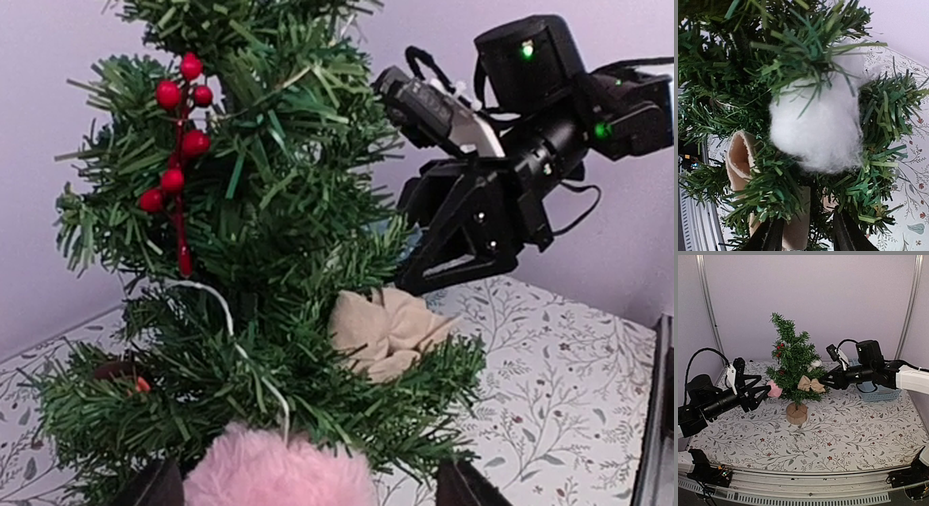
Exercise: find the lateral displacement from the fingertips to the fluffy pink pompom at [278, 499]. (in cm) 0.9 to the left
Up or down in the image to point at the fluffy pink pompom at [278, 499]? down
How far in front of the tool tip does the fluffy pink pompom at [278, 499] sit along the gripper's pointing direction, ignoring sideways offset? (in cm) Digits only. 1.5
